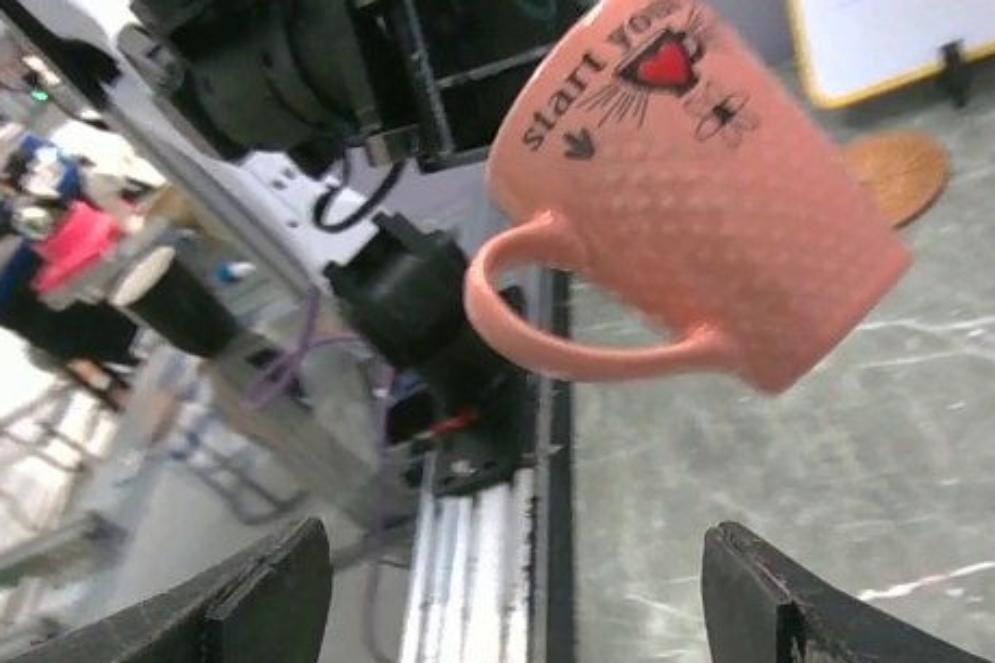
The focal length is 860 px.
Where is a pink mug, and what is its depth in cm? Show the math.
Location: (655, 167)
Opposite edges: (520, 95), (800, 375)
Apparent size = √((800 − 520)² + (375 − 95)²) = 396 px
Real size ≈ 8.8 cm
Distance from the camera = focal length × real size ÷ apparent size = 860 × 8.8 ÷ 396 = 19.1 cm
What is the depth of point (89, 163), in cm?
134.5
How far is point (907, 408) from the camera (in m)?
0.452
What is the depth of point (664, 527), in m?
0.489
